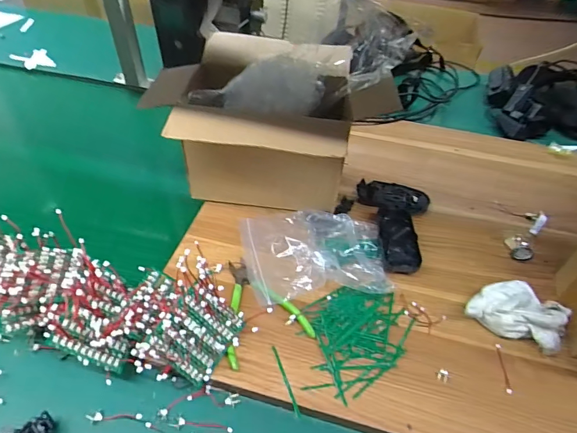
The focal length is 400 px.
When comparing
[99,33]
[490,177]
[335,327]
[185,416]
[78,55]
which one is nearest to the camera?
[185,416]

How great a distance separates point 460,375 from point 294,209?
31.7cm

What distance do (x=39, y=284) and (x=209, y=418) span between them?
0.813 ft

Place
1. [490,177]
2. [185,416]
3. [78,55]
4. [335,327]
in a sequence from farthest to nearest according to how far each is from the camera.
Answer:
[78,55] → [490,177] → [335,327] → [185,416]

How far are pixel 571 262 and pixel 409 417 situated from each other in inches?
12.76

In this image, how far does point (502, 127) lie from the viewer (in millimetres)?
837

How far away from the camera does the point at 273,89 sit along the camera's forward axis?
52.3 centimetres

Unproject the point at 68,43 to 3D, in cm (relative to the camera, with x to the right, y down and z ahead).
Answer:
(-60.4, -47.5, 108.6)

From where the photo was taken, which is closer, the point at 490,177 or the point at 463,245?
the point at 463,245

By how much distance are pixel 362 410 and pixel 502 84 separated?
2.647 ft

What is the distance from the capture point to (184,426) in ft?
1.41

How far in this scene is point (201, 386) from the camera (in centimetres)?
45.9

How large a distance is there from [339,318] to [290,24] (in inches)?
90.05

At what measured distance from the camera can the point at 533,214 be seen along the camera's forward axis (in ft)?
2.12

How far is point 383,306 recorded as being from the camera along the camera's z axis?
514 mm

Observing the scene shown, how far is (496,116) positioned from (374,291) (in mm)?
593

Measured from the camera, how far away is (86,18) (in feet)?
4.10

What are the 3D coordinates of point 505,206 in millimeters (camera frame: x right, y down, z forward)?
(356, -16, 647)

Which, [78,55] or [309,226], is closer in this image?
[309,226]

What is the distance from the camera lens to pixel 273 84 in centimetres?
52.4

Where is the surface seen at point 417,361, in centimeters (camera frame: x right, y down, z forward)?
(15.4, 17.3, 47.0)

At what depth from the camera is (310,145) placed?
1.593 ft

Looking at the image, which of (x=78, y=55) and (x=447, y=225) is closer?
(x=447, y=225)
